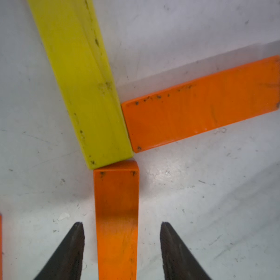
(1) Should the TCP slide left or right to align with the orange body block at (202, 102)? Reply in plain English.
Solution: Relative to the end effector, the orange body block at (202, 102) falls on the right.
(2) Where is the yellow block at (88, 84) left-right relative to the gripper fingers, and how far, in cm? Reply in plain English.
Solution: The lateral offset of the yellow block at (88, 84) from the gripper fingertips is 1.6 cm left.
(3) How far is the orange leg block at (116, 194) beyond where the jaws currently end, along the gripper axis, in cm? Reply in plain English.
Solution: The gripper's remaining advance to be level with the orange leg block at (116, 194) is 1.1 cm.
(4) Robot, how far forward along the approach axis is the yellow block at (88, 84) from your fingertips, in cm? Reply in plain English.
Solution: Counting only the direction the gripper points, the yellow block at (88, 84) is ahead of the jaw tips by 2.2 cm.
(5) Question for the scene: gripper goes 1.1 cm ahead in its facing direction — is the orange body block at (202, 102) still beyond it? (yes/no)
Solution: yes
